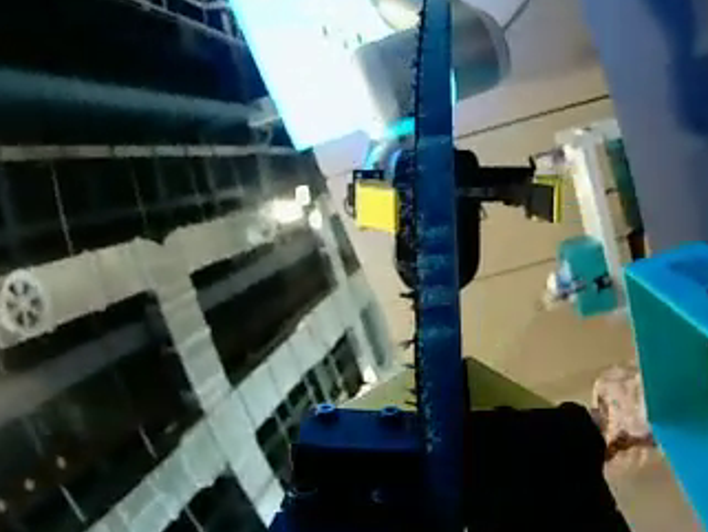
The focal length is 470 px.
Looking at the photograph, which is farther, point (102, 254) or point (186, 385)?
point (186, 385)

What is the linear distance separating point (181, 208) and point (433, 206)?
4.948 metres

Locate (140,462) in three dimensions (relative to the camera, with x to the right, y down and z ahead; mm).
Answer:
(-1950, 1778, 3579)

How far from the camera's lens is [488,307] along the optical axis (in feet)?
8.262

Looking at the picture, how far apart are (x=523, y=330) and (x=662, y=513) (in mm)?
1308

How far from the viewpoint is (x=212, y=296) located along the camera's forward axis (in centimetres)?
479.3

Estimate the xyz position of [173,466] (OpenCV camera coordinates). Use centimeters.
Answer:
(-174.2, 189.5, 384.8)

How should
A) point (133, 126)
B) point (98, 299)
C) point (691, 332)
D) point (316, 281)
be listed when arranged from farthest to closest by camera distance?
1. point (316, 281)
2. point (133, 126)
3. point (98, 299)
4. point (691, 332)

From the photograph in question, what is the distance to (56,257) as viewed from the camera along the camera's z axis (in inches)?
132.82

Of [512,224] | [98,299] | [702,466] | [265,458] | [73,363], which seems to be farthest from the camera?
[265,458]

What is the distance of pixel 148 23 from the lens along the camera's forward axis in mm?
4421

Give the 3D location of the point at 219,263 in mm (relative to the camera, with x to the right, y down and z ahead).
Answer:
(-1467, 16, 4951)

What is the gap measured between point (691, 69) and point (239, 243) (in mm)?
5138

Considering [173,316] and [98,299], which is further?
[173,316]

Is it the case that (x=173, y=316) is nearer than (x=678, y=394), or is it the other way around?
(x=678, y=394)

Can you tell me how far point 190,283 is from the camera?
4573mm

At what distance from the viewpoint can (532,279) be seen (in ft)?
7.838

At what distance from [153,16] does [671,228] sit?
550.4 centimetres

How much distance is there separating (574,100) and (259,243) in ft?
13.918

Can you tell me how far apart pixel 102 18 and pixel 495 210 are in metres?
4.381

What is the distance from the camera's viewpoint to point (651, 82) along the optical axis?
581mm

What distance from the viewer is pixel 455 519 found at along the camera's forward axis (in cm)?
7.4

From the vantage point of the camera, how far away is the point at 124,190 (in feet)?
13.327
